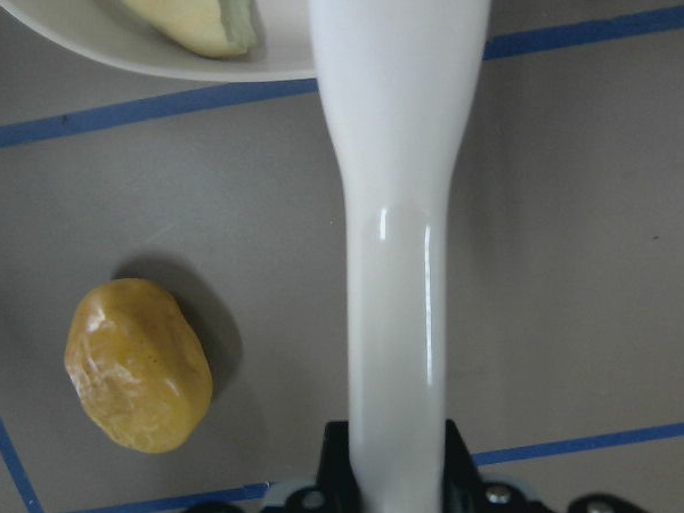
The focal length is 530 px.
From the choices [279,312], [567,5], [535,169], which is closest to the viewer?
[567,5]

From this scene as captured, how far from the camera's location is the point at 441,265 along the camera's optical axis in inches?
5.07

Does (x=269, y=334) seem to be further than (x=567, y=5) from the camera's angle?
Yes

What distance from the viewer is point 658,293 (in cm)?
29.3

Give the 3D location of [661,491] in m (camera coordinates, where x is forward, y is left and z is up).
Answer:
(0.340, -0.211, -0.156)

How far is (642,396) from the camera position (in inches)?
12.41

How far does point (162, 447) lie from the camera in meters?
0.27

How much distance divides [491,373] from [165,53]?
9.69 inches

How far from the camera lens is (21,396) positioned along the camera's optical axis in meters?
0.32

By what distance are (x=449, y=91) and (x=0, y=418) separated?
1.114 ft

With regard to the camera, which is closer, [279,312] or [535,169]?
[535,169]

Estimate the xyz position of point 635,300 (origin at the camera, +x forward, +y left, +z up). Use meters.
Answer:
(0.294, -0.166, -0.025)

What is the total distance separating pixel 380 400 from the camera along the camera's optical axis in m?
0.13

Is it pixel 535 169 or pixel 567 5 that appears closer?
pixel 567 5

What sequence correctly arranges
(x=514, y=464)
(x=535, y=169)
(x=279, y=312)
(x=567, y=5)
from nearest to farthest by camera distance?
(x=567, y=5), (x=535, y=169), (x=279, y=312), (x=514, y=464)

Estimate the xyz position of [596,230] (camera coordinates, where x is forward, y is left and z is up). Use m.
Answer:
(0.281, -0.137, 0.014)

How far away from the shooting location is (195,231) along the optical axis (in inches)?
11.14

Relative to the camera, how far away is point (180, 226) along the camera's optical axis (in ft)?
0.93

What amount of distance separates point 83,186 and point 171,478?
0.19 m

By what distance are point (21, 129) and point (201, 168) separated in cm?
9.1

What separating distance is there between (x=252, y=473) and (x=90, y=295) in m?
0.15

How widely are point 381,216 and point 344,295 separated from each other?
6.87 inches

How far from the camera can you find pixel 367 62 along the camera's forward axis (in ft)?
0.39
